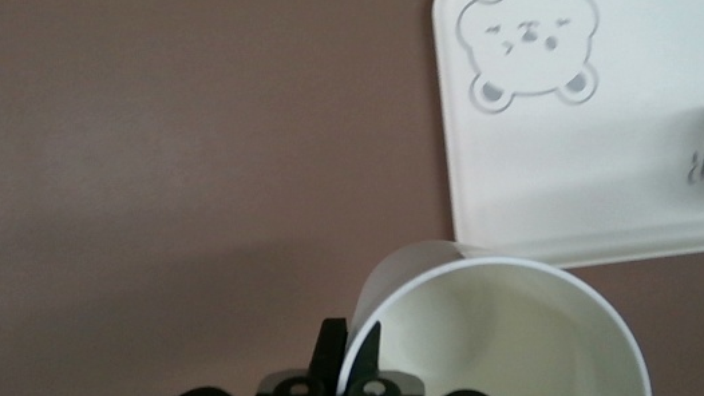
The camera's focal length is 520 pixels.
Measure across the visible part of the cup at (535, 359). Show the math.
Real size ≈ 8.2 cm
Endpoints: (344, 357), (642, 361)
Size in the image = √((642 − 344)² + (361 − 357)²) = 298 px
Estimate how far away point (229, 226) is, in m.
0.377
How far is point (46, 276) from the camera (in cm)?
37.4
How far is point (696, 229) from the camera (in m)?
0.385
